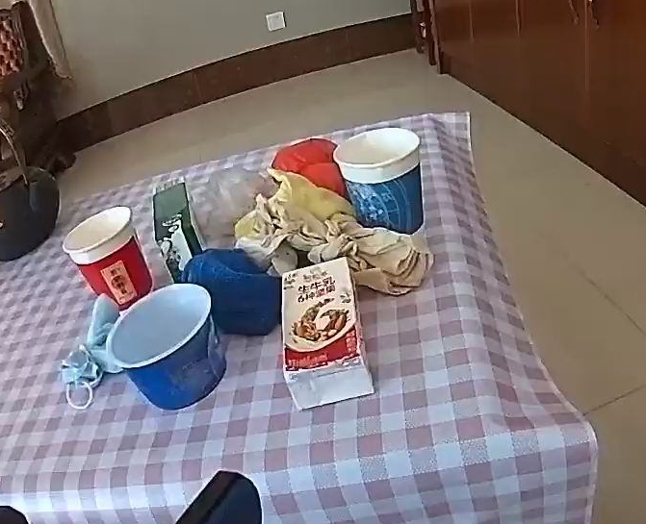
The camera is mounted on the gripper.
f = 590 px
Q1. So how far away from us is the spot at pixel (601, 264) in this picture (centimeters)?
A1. around 111.0 cm

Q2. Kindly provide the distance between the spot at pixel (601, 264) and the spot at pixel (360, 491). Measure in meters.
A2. around 0.966 m

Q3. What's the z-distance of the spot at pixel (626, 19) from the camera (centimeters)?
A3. around 108.2 cm

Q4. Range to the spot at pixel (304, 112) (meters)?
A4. around 2.388 m

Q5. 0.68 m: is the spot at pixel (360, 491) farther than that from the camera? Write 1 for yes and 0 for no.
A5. 0

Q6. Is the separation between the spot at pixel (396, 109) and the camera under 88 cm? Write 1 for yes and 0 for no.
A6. 0

